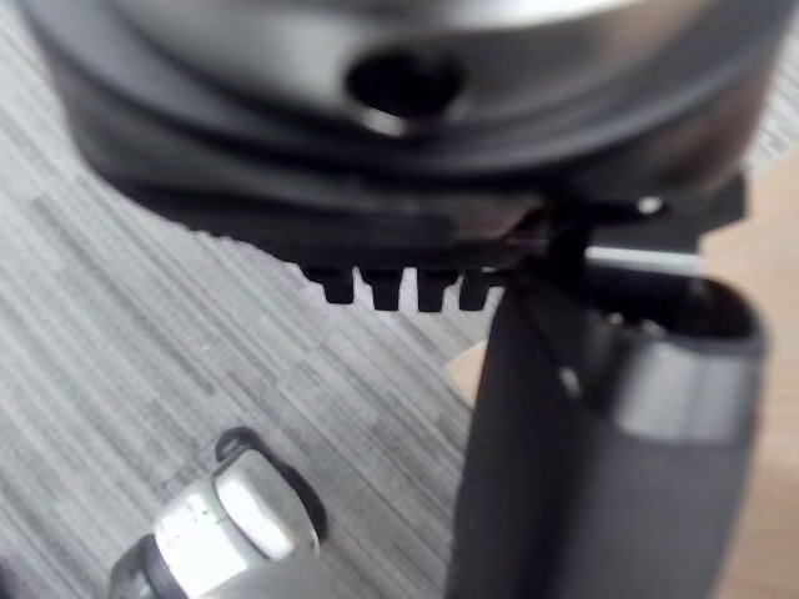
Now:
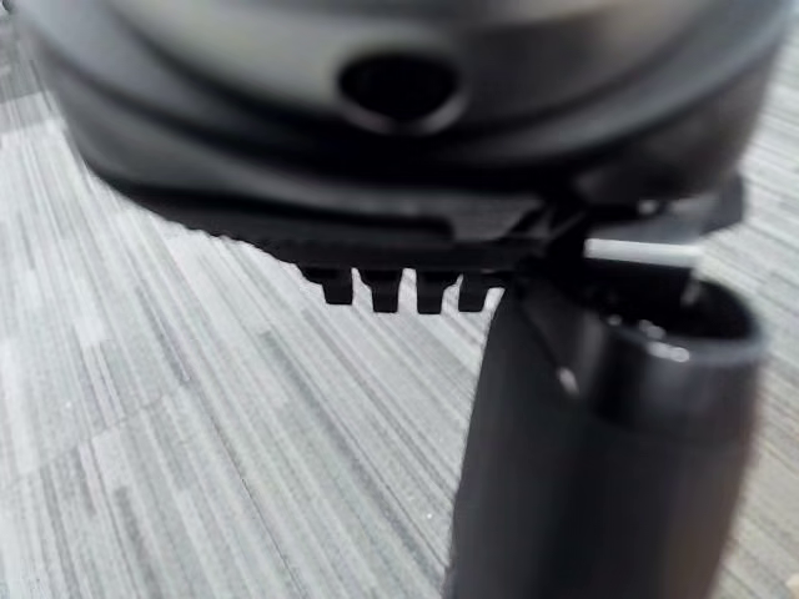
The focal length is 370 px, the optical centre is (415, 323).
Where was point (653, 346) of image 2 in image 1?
on the gripper
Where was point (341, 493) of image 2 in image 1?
[125, 337]
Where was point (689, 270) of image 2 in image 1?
on the gripper
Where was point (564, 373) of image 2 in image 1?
on the gripper
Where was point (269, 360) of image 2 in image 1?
[40, 227]
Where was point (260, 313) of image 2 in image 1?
[25, 180]
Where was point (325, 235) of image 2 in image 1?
on the gripper
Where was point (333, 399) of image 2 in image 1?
[113, 262]
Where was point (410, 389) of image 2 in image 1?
[192, 251]
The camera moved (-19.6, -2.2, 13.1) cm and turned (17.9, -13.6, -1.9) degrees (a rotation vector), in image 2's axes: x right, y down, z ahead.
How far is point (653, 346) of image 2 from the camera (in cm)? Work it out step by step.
In image 1: it moves with the camera, so can't triangulate
Depth ~ 4.1 cm
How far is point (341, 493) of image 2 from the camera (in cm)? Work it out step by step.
In image 1: (125, 337)
Lens distortion: small
Corrected for the turn = (125, 337) rotated by (-17.9, 13.6, 1.9) degrees = (234, 440)
Parallax in x = 234 - 341 = -107 px
Pixels from centre = 234 - 415 = -181 px
Depth = (focal length * move right - pixels from centre * move ahead) / parallax = (370 * (-19.6) - (-181) * 13.1) / (-107) = (-7252 - (-2371.1)) / (-107) = -4880.9 / (-107) = 45.6 cm
